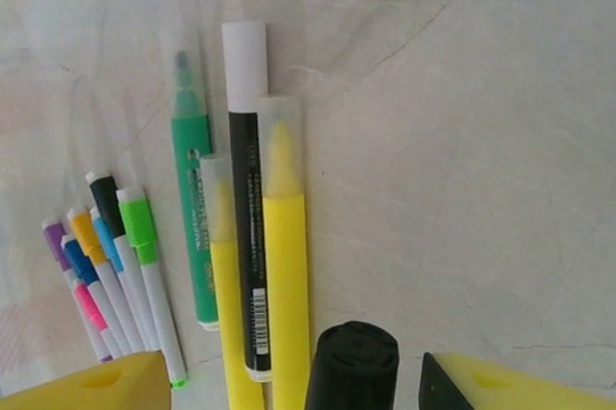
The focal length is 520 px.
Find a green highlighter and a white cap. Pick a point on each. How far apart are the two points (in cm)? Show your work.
Green highlighter: at (191, 128), depth ≈ 21.7 cm
White cap: at (244, 37), depth ≈ 18.1 cm
Difference across the image ≈ 3.7 cm
Depth difference = 21.7 − 18.1 = 3.6 cm
Distance = √(difference across the image² + depth difference²) = √(3.7² + 3.6²) = 5.2 cm
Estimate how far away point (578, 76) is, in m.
0.118
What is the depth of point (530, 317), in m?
0.139
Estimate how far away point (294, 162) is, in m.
0.184
